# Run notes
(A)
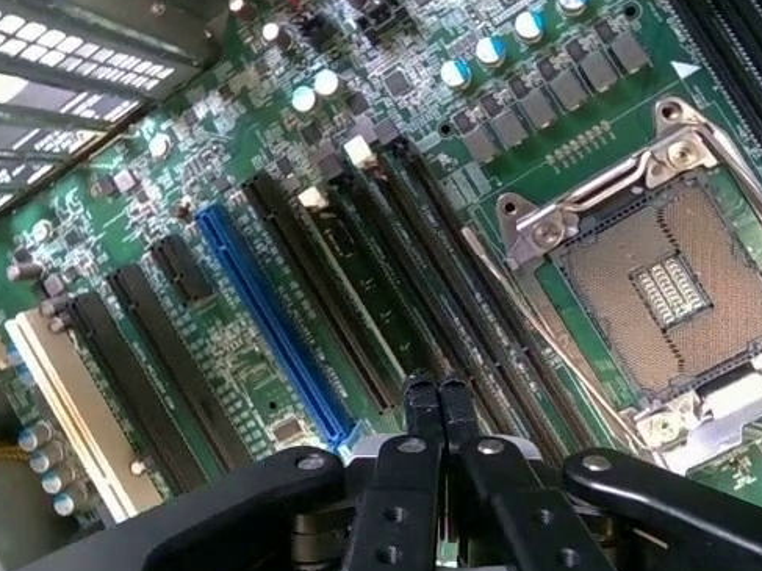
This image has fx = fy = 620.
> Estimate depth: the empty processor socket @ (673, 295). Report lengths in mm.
189
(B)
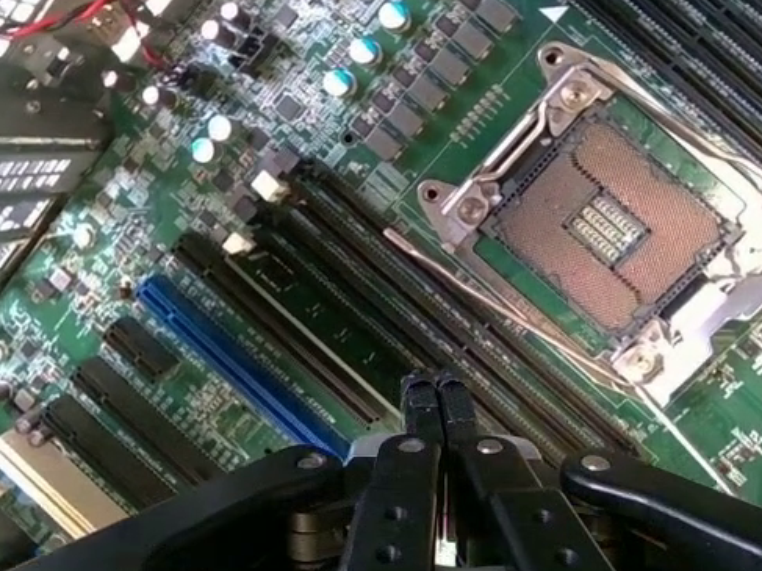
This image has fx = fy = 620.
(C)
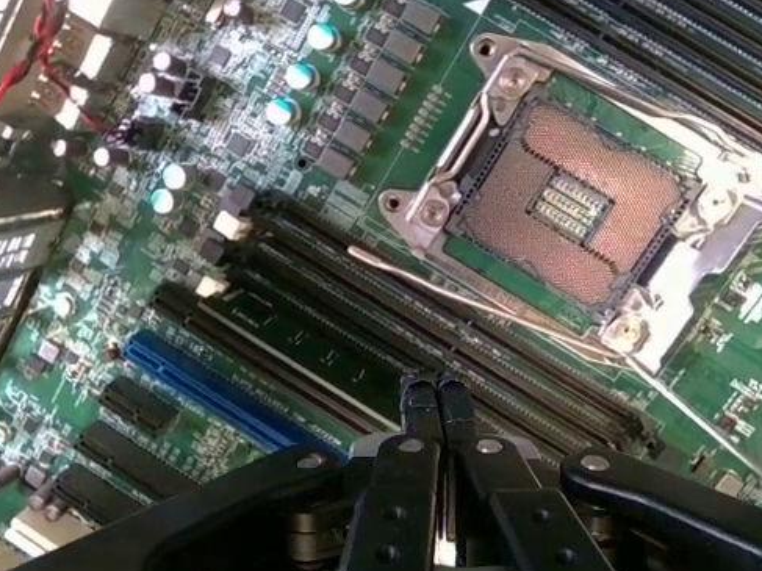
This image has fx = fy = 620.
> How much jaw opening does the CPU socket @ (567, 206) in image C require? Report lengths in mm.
60
